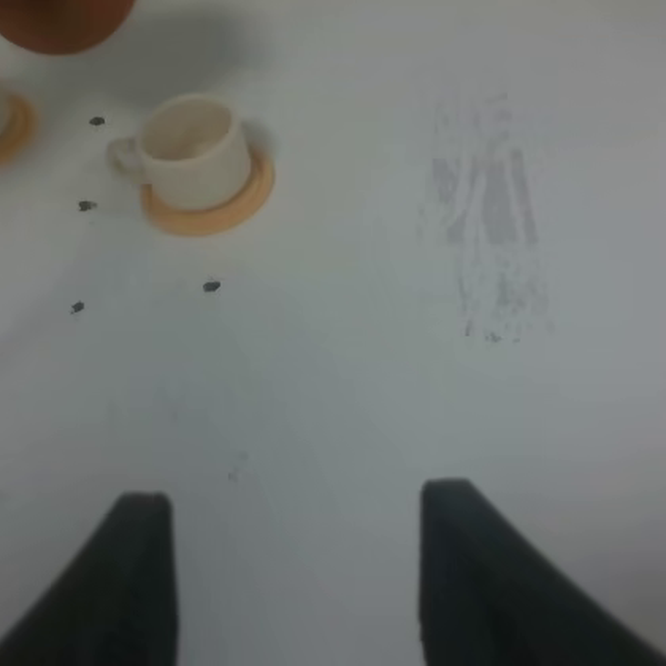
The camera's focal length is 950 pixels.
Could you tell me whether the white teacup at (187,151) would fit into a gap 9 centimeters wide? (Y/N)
Y
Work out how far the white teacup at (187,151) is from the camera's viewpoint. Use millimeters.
521 millimeters
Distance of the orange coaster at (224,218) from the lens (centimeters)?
50 centimeters
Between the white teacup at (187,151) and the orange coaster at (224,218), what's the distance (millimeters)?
47 millimeters
